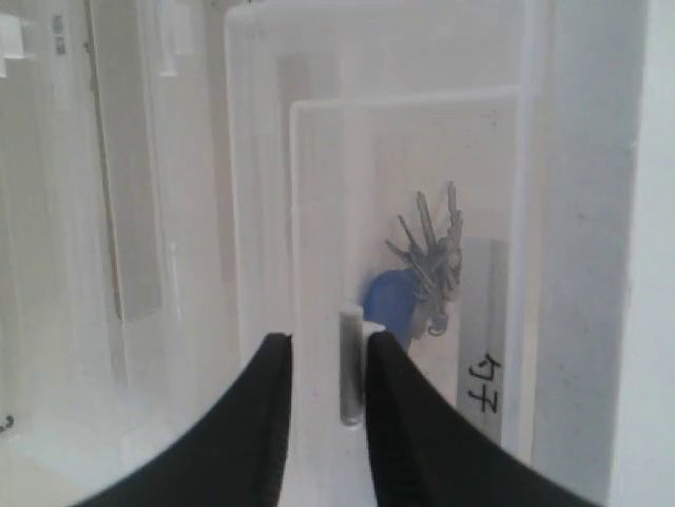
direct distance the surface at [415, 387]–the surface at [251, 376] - 2.9cm.
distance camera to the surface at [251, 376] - 9.4cm.
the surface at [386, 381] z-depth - 9.4cm.
